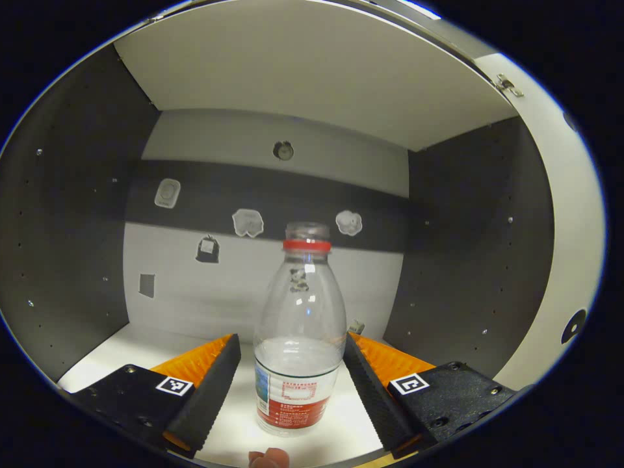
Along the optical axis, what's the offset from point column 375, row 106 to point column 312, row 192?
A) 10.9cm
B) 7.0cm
A) 10.9cm
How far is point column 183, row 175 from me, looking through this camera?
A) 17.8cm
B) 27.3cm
B) 27.3cm
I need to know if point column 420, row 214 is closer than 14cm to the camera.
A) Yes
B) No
B) No
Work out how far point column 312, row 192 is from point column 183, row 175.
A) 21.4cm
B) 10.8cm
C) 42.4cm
A) 21.4cm
